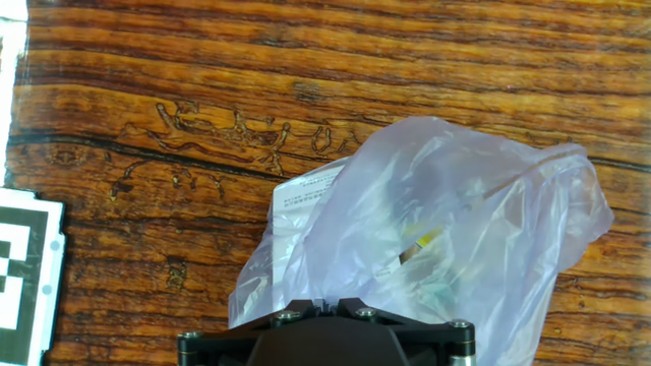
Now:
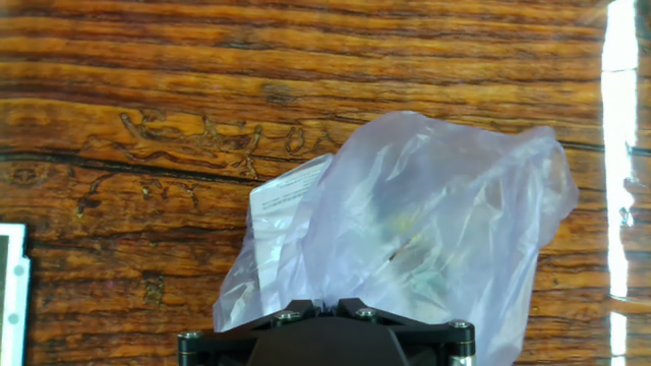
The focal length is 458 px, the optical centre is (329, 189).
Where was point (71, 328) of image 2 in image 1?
[98, 304]
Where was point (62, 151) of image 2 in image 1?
[101, 137]
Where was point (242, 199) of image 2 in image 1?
[266, 194]
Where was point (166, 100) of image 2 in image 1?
[200, 93]
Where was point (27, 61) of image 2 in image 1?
[74, 50]
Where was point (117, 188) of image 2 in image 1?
[149, 175]
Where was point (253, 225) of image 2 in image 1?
[273, 221]
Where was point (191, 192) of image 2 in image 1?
[218, 184]
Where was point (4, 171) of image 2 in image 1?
[48, 152]
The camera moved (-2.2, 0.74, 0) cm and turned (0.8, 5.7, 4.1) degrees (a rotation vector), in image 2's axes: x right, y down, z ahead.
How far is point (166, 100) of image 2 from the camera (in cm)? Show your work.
Match in image 1: (200, 93)
Lens distortion: small
With the camera's turn undone = (200, 93) rotated by (-0.8, -5.7, -4.1) degrees = (143, 108)
Disparity in x = 143 - 166 = -23 px
Pixels from centre = 143 - 329 = -186 px
Depth = (focal length · move right - pixels from centre · move ahead) / disparity = (458 · (-2.2) - (-186) · 0) / (-23) = (-1007.6 - 0) / (-23) = -1007.6 / (-23) = 43.8 cm
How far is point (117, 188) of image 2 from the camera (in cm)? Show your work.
Match in image 1: (149, 175)
Lens distortion: small
With the camera's turn undone = (149, 175) rotated by (-0.8, -5.7, -4.1) degrees = (94, 196)
Disparity in x = 94 - 117 = -23 px
Pixels from centre = 94 - 329 = -235 px
Depth = (focal length · move right - pixels from centre · move ahead) / disparity = (458 · (-2.2) - (-235) · 0) / (-23) = (-1007.6 - 0) / (-23) = -1007.6 / (-23) = 43.8 cm
